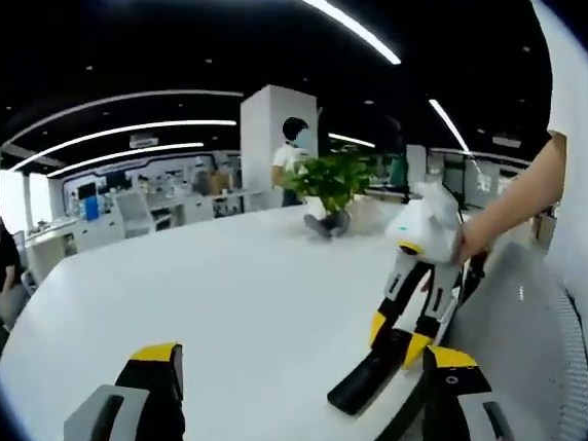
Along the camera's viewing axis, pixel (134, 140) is 384.9 cm out.
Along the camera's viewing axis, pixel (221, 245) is 71.8 cm out.
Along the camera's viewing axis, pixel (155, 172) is 427.7 cm out.
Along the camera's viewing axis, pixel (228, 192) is 287.0 cm out.
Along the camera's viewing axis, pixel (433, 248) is 17.8 cm out.
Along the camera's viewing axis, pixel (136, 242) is 80.2 cm out.
